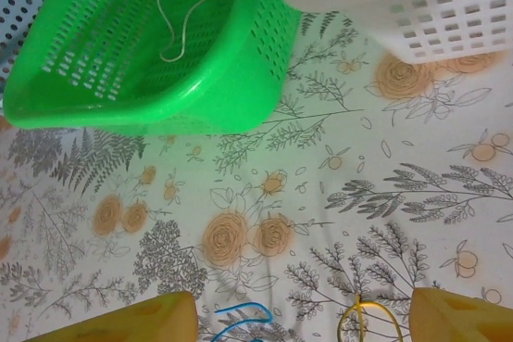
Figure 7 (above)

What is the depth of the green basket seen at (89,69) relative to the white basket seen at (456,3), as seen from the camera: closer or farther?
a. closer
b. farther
b
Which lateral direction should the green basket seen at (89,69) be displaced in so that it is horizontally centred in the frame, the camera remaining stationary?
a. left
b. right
b
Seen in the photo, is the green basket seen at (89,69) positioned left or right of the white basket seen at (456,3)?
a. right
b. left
b
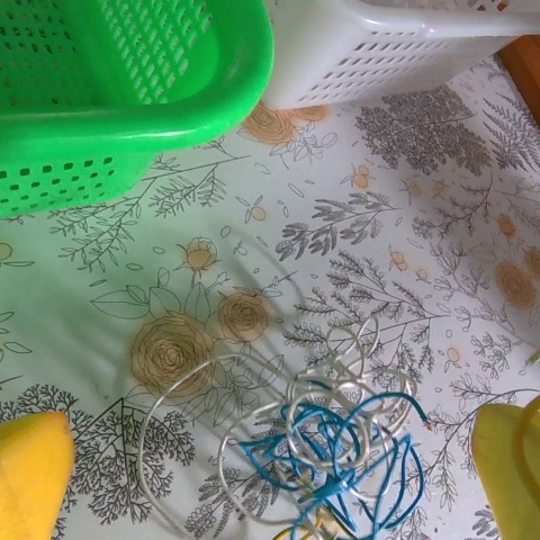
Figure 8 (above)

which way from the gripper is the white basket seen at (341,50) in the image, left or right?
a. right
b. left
a
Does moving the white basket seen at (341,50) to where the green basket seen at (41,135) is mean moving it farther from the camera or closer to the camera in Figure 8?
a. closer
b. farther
a
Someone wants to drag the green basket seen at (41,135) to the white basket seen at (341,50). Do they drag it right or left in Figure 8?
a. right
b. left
a
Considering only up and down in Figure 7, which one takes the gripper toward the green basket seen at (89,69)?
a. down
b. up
b
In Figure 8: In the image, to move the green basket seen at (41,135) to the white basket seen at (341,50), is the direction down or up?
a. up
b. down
a
